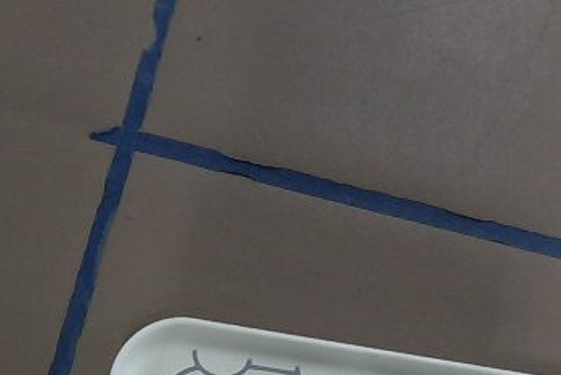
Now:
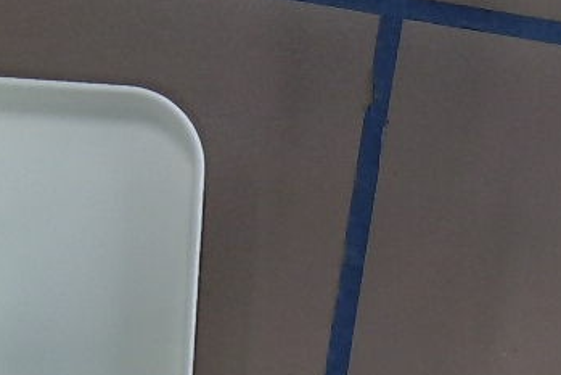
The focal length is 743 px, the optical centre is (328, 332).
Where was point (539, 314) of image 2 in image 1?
out of view
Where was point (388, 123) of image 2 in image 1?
out of view
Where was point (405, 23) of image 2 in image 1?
out of view
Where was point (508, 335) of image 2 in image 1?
out of view
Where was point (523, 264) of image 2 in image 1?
out of view
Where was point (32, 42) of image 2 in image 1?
out of view
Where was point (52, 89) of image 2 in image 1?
out of view
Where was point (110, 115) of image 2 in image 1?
out of view
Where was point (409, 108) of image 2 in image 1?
out of view
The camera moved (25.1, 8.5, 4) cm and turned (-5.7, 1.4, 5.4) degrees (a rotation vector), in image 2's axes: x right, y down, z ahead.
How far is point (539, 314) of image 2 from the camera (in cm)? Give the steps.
Match in image 1: out of view, so can't triangulate
Depth ≈ 33.9 cm
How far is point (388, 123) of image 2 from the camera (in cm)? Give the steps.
Match in image 1: out of view, so can't triangulate
Depth ≈ 33.2 cm
